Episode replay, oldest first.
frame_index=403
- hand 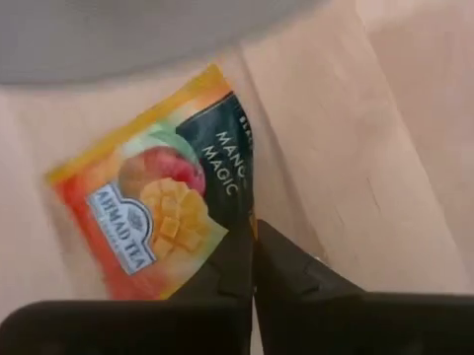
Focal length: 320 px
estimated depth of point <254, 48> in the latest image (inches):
5.0
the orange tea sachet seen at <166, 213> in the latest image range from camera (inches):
4.6
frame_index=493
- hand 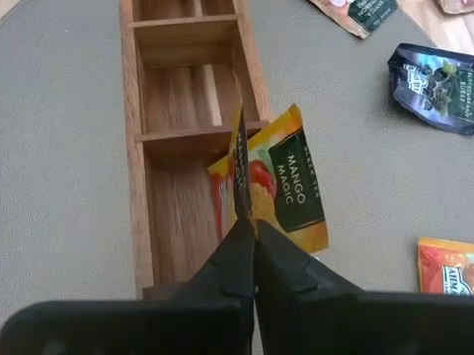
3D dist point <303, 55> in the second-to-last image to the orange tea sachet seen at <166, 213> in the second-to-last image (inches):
3.2
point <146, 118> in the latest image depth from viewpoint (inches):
7.9
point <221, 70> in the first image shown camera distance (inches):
5.0
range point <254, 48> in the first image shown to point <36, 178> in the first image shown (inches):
4.0
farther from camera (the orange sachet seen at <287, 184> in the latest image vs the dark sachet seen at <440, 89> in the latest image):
dark sachet
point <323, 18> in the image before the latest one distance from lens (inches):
5.0
